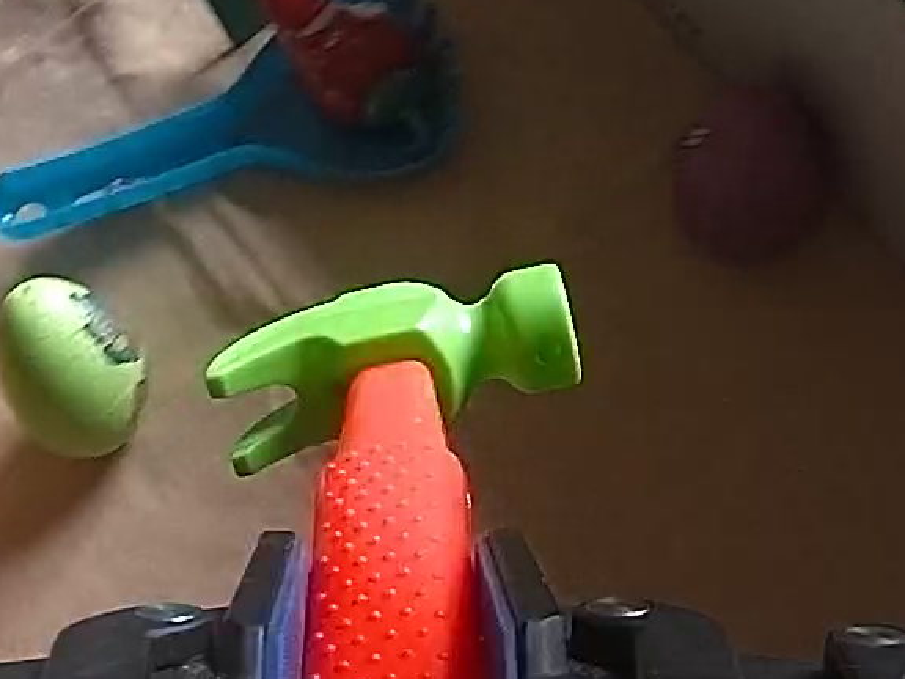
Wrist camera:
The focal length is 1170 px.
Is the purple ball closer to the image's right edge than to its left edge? yes
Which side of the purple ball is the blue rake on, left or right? left
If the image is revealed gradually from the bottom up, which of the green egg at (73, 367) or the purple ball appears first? the green egg
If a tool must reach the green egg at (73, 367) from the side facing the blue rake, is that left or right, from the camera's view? right
